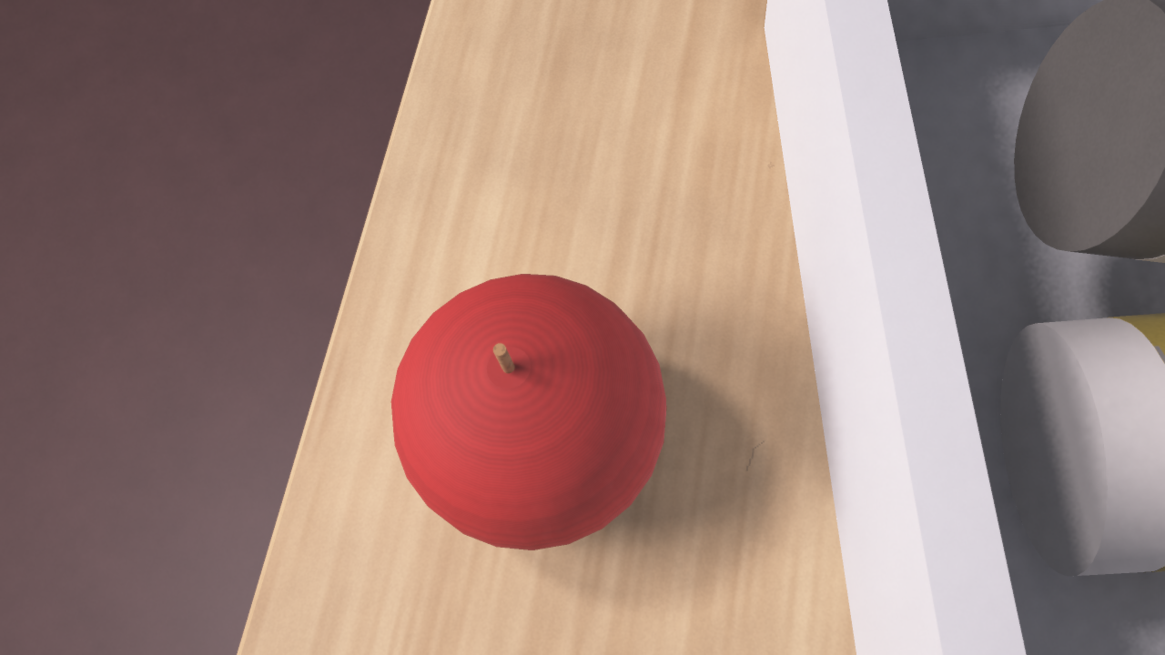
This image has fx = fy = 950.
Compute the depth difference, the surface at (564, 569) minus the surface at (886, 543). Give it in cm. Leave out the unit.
5.2
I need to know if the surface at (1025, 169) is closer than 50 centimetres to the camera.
Yes
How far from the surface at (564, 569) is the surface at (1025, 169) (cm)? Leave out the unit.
13.9
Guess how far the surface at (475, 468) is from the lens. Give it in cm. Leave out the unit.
18.9
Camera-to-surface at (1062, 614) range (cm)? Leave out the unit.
21.2
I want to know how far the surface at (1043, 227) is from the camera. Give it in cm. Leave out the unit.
19.7
